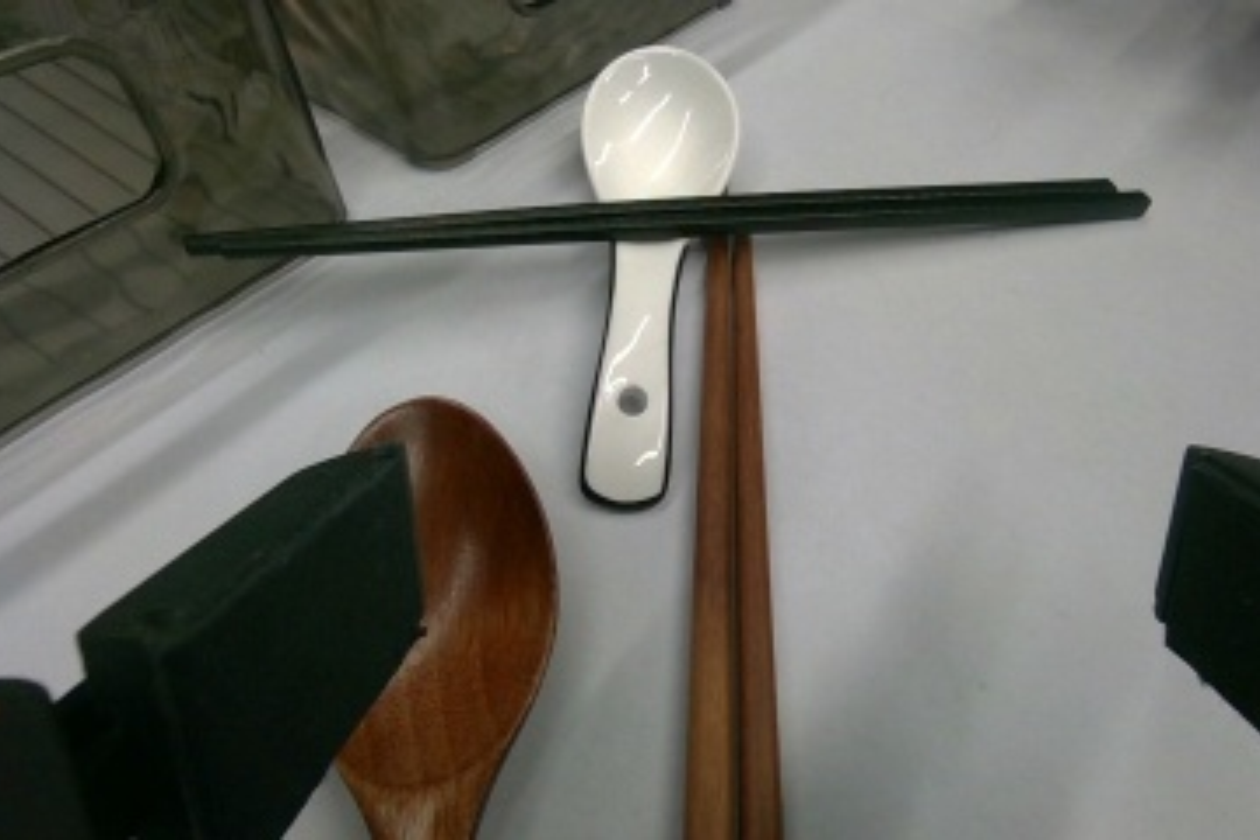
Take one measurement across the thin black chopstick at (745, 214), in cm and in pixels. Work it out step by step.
True span: about 24.7 cm
Opposite edges: (183, 238), (1145, 198)
Apparent span = sqrt((1145 - 183)^2 + (238 - 198)^2) = 963 px
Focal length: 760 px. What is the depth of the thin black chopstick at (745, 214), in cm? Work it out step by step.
Distance = focal length * true span / apparent span = 760 * 24.7 / 963 = 19.5 cm
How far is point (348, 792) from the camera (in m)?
0.117
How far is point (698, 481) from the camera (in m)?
0.155
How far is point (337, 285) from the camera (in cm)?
18.0
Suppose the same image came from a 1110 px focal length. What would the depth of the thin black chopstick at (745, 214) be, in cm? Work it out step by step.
Distance = focal length * true span / apparent span = 1110 * 24.7 / 963 = 28.5 cm
